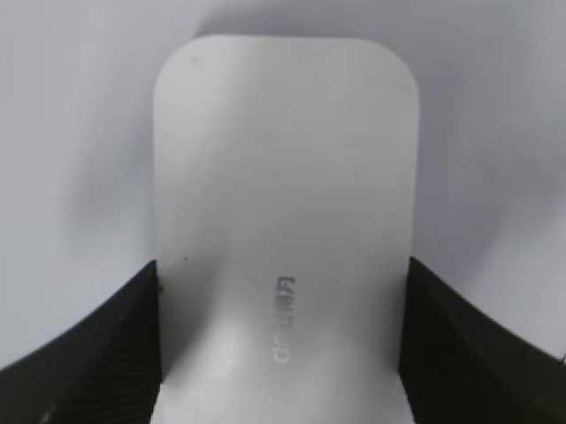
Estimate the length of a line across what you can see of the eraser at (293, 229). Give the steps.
Real size: about 6.0 cm
Endpoints: (156, 229), (411, 229)
Size in pixels = 411 - 156 = 255 px
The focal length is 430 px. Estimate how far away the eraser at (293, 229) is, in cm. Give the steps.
Distance = focal length * real size / size in pixels = 430 * 6.0 / 255 = 10.1 cm
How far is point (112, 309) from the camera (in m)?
0.09
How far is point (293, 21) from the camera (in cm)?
12.4
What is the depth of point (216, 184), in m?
0.10
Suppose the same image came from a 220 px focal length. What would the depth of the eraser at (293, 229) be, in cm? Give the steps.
Distance = focal length * real size / size in pixels = 220 * 6.0 / 255 = 5.2 cm
